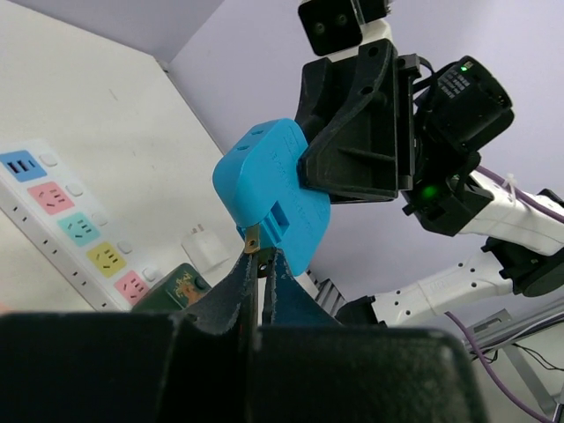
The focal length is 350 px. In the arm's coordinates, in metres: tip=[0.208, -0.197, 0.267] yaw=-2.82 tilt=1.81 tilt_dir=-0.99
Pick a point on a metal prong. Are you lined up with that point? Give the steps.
Metal prong: pixel (251, 233)
Where the gripper would land, going straight down: (267, 254)
Offset right in the picture ≈ -0.013 m
Offset up in the picture ≈ -0.002 m
Picture right, in the arm's axes = (cos(yaw), sin(yaw)) = (cos(-2.82), sin(-2.82)) = (-0.949, -0.316)
Picture up, in the arm's axes = (-sin(yaw), cos(yaw)) = (0.316, -0.949)
Move = offset right · picture right + offset up · picture up = -0.013 · (-0.949, -0.316) + (-0.002) · (0.316, -0.949) = (0.012, 0.006) m
Goal = tip + move = (0.208, -0.197) + (0.012, 0.006) = (0.220, -0.191) m
Distance to move = √(0.012² + 0.006²) = 0.013 m
Lined up (within 0.02 m)? 0.013 < 0.02, so yes
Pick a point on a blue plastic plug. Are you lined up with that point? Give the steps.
Blue plastic plug: pixel (259, 189)
Where the gripper would land, going straight down: (267, 254)
Offset right in the picture ≈ -0.023 m
Offset up in the picture ≈ 0.004 m
Picture right, in the arm's axes = (cos(yaw), sin(yaw)) = (cos(-2.82), sin(-2.82)) = (-0.949, -0.316)
Picture up, in the arm's axes = (-sin(yaw), cos(yaw)) = (0.316, -0.949)
Move = offset right · picture right + offset up · picture up = -0.023 · (-0.949, -0.316) + 0.004 · (0.316, -0.949) = (0.023, 0.003) m
Goal = tip + move = (0.208, -0.197) + (0.023, 0.003) = (0.231, -0.194) m
Distance to move = √(0.023² + 0.003²) = 0.023 m
Lined up (within 0.02 m)? 0.023 ≥ 0.02, so no
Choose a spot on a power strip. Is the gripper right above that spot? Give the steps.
Power strip: pixel (44, 198)
Where the gripper would land, going straight down: (267, 254)
Offset right in the picture ≈ -0.109 m
Offset up in the picture ≈ 0.182 m
Picture right, in the arm's axes = (cos(yaw), sin(yaw)) = (cos(-2.82), sin(-2.82)) = (-0.949, -0.316)
Picture up, in the arm's axes = (-sin(yaw), cos(yaw)) = (0.316, -0.949)
Move = offset right · picture right + offset up · picture up = -0.109 · (-0.949, -0.316) + 0.182 · (0.316, -0.949) = (0.161, -0.138) m
Goal = tip + move = (0.208, -0.197) + (0.161, -0.138) = (0.369, -0.335) m
Distance to move = √(0.161² + (-0.138)²) = 0.212 m
Lined up (within 0.02 m)? 0.212 ≥ 0.02, so no
